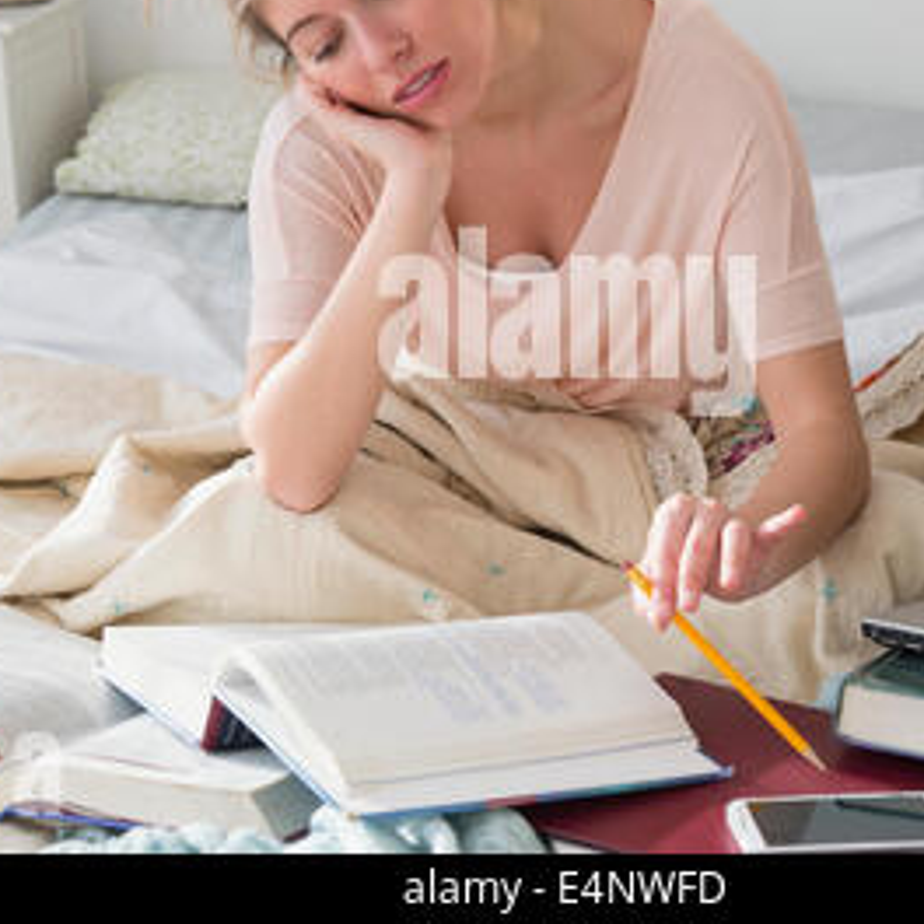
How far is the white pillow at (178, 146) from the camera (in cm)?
256.8
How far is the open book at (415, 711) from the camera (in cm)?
93.0
